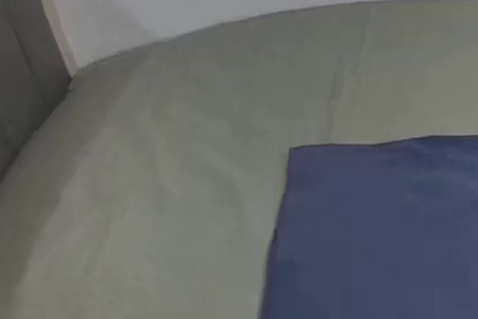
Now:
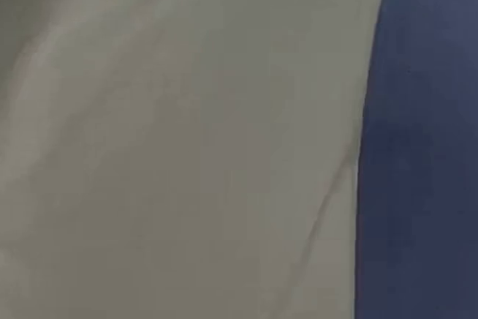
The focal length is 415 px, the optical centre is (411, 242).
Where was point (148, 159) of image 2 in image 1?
out of view
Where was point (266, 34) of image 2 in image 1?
out of view
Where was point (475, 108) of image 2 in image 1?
out of view
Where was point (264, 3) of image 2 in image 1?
out of view
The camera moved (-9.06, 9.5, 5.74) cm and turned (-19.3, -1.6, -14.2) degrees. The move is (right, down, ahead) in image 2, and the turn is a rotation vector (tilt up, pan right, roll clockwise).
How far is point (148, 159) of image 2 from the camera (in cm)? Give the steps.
In image 1: out of view, so can't triangulate
Depth by eye ≈ 21.0 cm
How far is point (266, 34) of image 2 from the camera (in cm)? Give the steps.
In image 1: out of view, so can't triangulate
Depth by eye ≈ 25.1 cm
